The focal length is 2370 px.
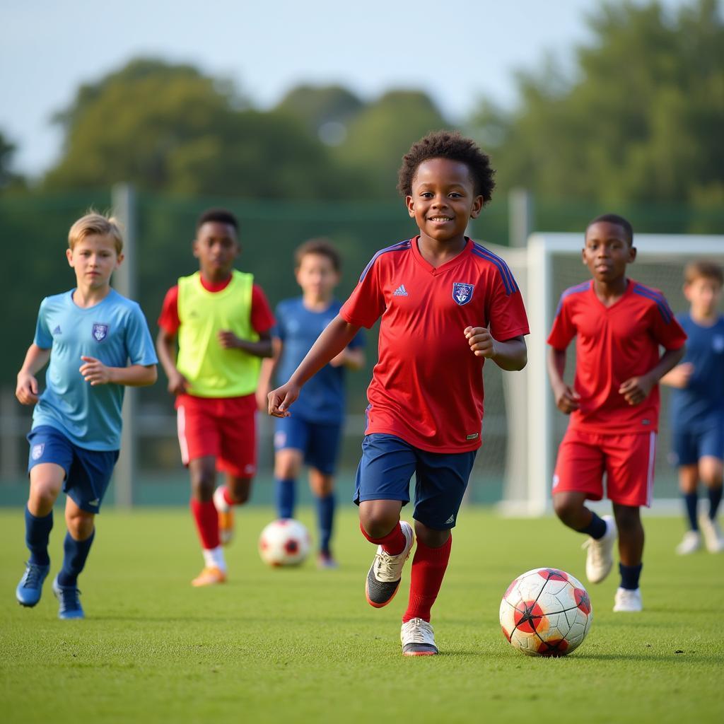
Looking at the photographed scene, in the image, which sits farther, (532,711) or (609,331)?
(609,331)

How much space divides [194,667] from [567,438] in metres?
4.44

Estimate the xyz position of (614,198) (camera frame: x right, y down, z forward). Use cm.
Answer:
(778, -505, 7300)

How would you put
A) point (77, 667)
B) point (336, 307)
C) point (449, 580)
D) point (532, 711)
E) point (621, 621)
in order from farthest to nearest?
point (336, 307) → point (449, 580) → point (621, 621) → point (77, 667) → point (532, 711)

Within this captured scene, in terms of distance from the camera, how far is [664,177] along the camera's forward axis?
237 feet

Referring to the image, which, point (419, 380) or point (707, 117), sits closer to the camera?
point (419, 380)

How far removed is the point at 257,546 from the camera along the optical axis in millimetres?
20187

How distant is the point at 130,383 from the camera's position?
1117 centimetres

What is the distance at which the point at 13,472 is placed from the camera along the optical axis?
113ft

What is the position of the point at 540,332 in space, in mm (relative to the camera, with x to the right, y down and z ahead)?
(1967, -323, 26078)

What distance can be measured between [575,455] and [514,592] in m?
2.96

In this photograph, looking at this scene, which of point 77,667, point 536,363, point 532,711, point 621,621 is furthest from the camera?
point 536,363

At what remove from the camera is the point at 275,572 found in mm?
16078

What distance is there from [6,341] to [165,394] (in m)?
2.66

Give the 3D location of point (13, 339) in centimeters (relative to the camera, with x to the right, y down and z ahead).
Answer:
(-455, -30, 3094)

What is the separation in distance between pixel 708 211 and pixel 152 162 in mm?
40722

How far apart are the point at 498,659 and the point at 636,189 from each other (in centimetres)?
6458

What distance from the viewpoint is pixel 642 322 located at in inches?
485

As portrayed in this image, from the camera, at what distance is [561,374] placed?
12.9 metres

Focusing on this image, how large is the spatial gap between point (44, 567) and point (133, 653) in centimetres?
220

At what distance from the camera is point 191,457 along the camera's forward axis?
48.1ft

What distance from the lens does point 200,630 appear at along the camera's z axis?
1058cm

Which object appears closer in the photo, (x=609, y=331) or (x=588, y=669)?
(x=588, y=669)
